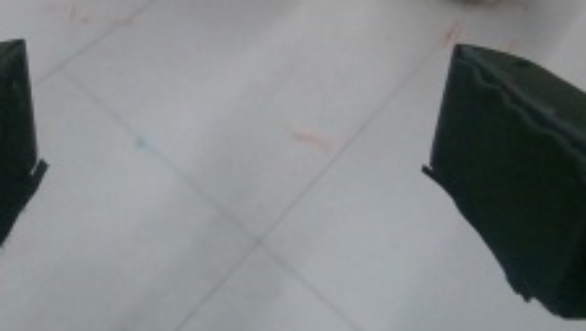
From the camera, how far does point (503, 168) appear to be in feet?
0.313

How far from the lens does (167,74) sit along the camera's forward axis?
19.6cm

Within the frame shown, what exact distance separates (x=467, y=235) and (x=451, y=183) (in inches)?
3.40

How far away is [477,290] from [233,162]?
83mm

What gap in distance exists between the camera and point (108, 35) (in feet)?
0.653

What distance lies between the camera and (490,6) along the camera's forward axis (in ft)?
0.807

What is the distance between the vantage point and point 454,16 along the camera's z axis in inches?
9.40

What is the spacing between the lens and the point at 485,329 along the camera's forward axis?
0.578 ft

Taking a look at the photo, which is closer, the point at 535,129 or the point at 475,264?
the point at 535,129

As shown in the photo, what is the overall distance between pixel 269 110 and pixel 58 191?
0.076 metres

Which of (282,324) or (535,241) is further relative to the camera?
(282,324)

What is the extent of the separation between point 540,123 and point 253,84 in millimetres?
127

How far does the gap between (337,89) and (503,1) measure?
9.1 cm

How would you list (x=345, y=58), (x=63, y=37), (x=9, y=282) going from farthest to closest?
(x=345, y=58)
(x=63, y=37)
(x=9, y=282)

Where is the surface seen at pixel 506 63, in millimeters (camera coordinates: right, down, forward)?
(35, -17, 100)

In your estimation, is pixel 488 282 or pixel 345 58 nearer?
pixel 488 282

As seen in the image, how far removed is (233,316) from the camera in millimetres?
161

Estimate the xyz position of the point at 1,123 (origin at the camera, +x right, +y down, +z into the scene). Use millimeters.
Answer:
(-48, -7, 86)

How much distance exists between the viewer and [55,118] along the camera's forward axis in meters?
0.178

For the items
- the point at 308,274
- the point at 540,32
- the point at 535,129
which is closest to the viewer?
the point at 535,129

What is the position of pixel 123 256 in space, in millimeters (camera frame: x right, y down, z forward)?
(-50, 27, 161)

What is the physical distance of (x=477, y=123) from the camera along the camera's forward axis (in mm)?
100

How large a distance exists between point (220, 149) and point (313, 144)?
0.105 ft
